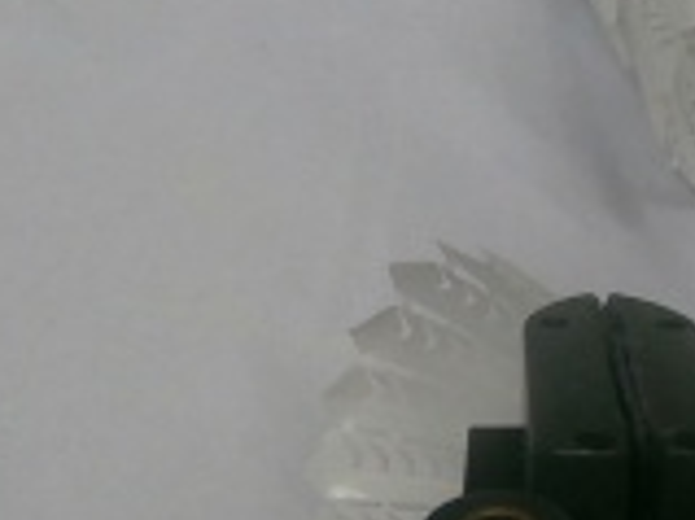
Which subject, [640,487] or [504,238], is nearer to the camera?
[640,487]

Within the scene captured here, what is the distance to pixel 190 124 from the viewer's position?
0.731 ft

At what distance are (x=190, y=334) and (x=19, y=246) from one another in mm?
45

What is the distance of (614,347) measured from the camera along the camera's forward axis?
104 millimetres

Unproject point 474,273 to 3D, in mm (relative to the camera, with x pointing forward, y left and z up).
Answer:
(187, -25, -3)

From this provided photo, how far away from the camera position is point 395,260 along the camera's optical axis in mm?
196

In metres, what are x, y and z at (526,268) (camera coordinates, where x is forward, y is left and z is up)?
(0.189, -0.036, -0.002)

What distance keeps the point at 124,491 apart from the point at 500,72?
117 millimetres

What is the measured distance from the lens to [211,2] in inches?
9.33

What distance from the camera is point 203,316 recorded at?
200mm

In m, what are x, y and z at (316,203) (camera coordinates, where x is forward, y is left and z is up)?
(0.207, 0.005, 0.012)

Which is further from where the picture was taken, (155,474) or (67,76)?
(67,76)

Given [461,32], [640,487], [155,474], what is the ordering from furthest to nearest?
[461,32]
[155,474]
[640,487]

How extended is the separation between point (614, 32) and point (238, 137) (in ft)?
0.278

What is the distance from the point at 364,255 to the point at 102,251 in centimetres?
5.6

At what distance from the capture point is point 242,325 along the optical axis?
0.649 feet

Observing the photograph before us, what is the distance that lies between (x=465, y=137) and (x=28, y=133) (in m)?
0.098

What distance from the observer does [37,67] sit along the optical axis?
0.239m

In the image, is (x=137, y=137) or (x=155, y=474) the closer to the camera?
(x=155, y=474)

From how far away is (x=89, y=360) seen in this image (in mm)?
202

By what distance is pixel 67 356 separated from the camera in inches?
8.00

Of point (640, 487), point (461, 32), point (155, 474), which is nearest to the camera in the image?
point (640, 487)

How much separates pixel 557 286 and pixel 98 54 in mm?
121
